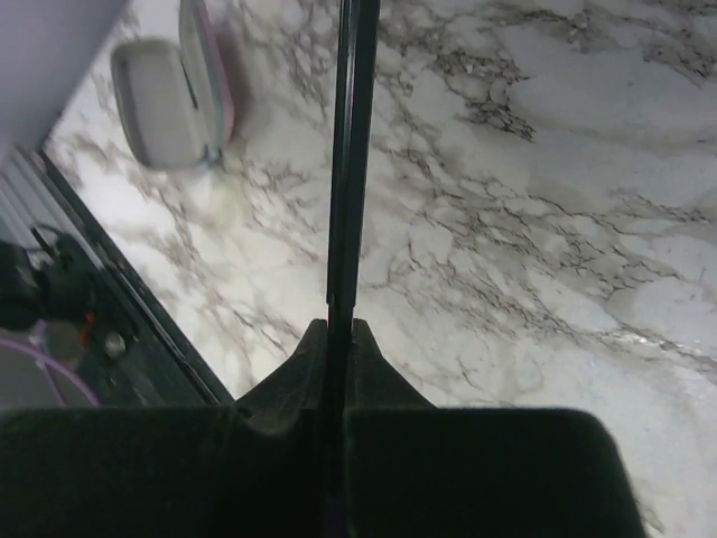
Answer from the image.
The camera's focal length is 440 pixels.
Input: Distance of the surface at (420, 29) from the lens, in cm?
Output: 42.0 cm, roughly.
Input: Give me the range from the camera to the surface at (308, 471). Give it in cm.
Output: I'd say 6.1 cm.
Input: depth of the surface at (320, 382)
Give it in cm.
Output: 9.2 cm, roughly.
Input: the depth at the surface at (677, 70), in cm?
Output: Around 33.3 cm.
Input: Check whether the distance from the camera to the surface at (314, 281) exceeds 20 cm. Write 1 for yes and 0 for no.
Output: 1
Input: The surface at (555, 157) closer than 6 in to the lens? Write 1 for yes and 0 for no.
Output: 0
